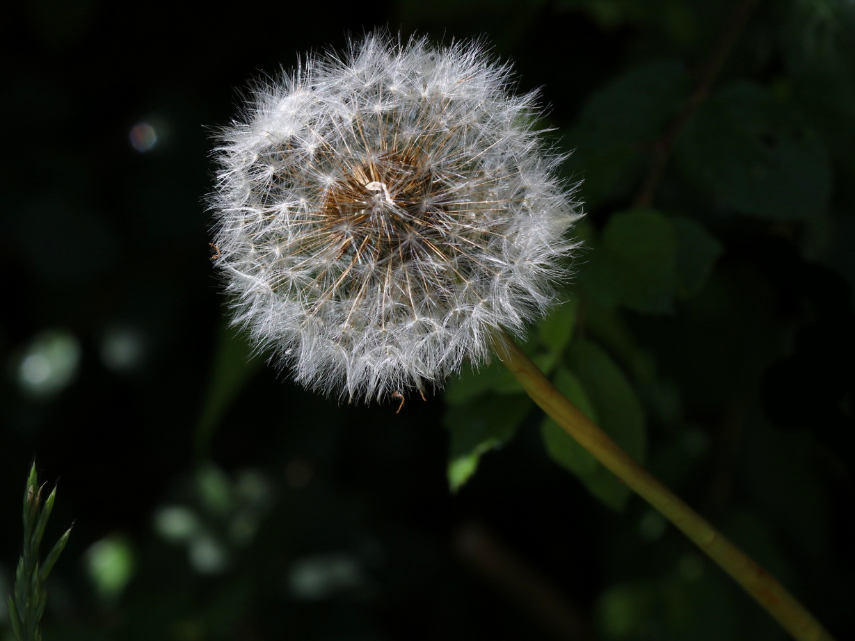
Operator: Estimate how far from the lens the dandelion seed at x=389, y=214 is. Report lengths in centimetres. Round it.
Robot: 16 cm, roughly.
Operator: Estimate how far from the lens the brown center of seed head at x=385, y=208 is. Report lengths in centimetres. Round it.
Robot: 16 cm, roughly.
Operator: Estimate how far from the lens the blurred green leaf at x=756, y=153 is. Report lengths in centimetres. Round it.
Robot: 18 cm, roughly.
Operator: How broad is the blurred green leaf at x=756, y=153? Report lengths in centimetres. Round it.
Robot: Close to 2 cm.
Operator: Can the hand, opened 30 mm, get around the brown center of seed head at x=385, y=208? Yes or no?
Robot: yes
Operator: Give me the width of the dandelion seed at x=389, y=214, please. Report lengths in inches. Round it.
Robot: Probably around 2 in.
